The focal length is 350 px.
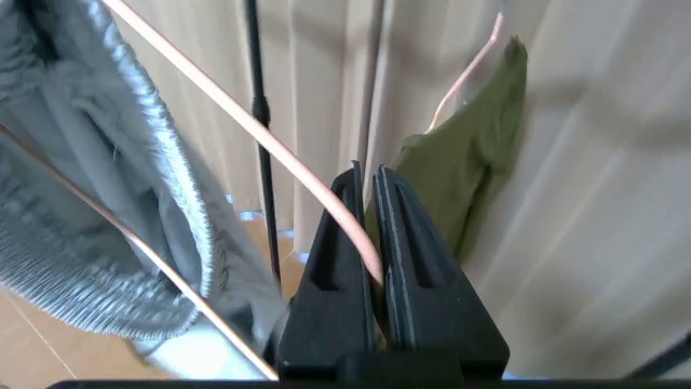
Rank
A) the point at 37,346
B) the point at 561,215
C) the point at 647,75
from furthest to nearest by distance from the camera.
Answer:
the point at 37,346, the point at 561,215, the point at 647,75

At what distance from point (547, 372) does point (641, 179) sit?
2.239 feet

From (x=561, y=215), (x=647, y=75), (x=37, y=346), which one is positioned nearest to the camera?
(x=647, y=75)

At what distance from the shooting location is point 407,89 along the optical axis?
677mm

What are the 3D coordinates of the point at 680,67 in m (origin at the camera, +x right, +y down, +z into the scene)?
(0.465, -0.176, 0.473)

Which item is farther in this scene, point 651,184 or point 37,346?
point 37,346

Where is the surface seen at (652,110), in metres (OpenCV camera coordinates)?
(0.469, -0.128, 0.520)

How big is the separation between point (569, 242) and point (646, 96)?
1.086 feet

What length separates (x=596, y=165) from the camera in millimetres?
609

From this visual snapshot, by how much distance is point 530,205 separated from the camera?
72.2cm

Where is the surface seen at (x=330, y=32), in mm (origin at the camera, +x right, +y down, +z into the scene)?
(-19, -312, 669)

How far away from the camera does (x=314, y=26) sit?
0.675 meters

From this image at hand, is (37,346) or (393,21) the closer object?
(393,21)

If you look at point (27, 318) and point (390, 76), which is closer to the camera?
point (390, 76)

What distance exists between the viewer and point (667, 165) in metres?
0.558

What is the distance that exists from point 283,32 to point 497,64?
0.418 metres

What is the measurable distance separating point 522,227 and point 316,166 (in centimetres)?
50.7

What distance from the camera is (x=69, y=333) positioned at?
114.3 centimetres

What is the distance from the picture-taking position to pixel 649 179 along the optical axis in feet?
1.915

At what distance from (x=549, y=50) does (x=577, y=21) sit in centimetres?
4.9

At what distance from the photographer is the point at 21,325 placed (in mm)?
1151

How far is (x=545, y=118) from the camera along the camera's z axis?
1.951ft

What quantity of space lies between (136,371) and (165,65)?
0.931m
